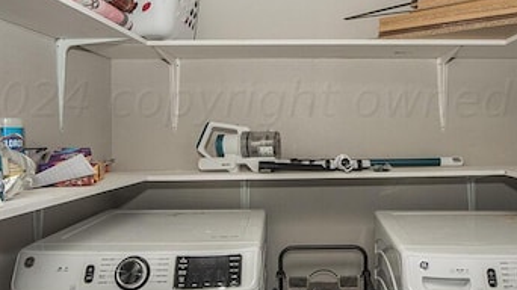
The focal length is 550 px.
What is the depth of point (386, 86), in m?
2.67
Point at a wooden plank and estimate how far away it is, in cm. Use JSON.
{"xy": [486, 8], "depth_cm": 206.6}
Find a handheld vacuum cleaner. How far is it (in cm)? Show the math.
Pixel: (269, 153)
Edge pixels: (197, 147), (460, 165)
Apparent span = sqrt((460 - 197)^2 + (165 - 147)^2) = 264 px
Actual span ≈ 114.9 cm
Distance from the camera = focal length * actual span / apparent span = 550 * 114.9 / 264 = 239.4 cm
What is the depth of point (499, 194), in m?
2.69
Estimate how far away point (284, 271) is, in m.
2.64
